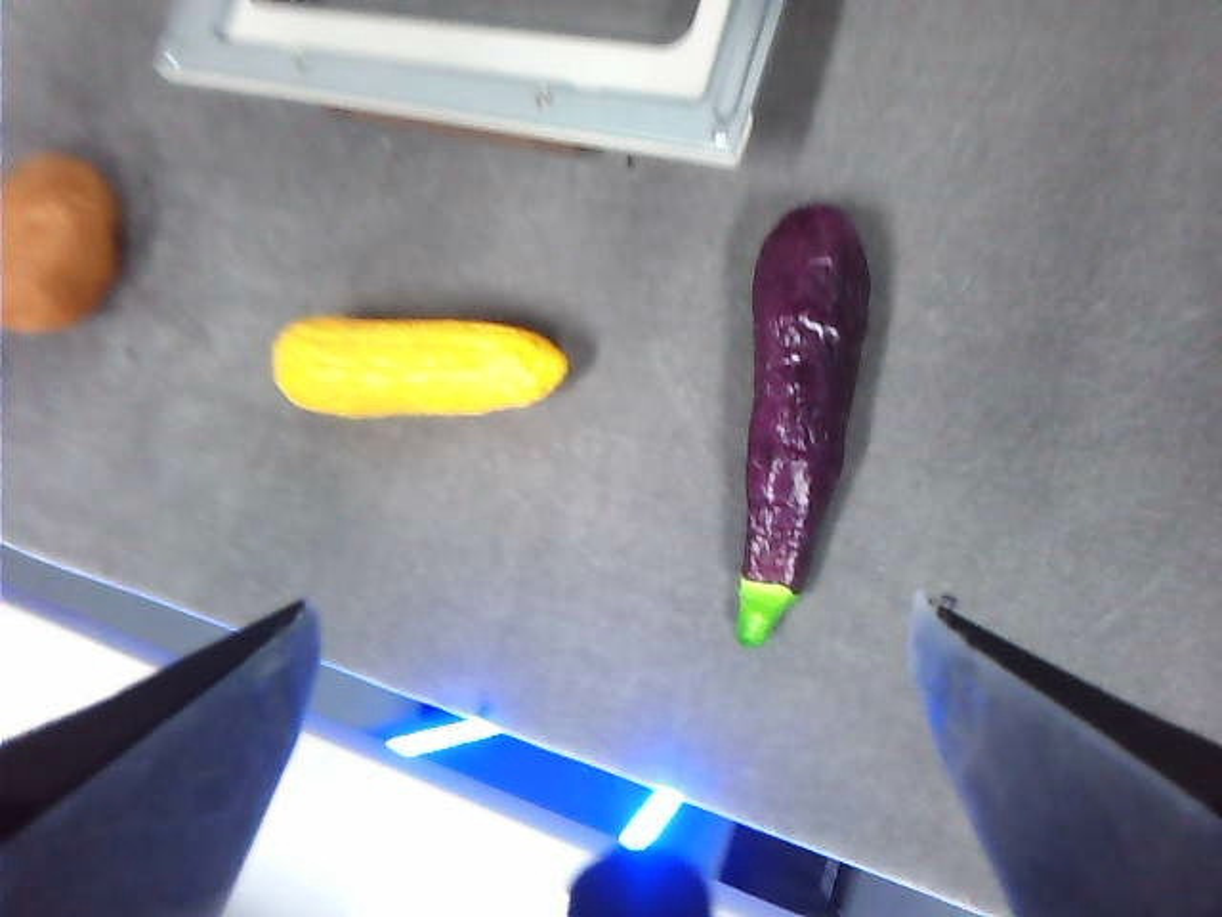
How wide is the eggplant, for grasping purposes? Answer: Looks like 3.5 cm.
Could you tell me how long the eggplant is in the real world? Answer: About 15.0 cm, I think.
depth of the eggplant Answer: I'd say 31.1 cm.
